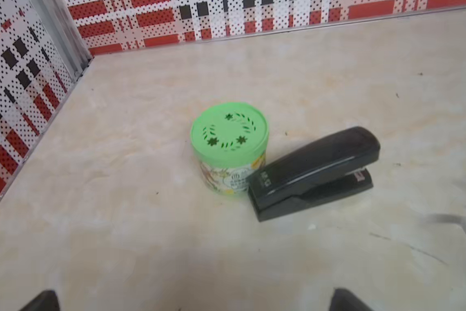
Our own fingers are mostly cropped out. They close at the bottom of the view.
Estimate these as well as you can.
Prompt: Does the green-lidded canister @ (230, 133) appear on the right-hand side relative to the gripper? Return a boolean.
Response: True

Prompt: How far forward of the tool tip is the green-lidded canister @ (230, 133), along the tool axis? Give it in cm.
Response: 16.0

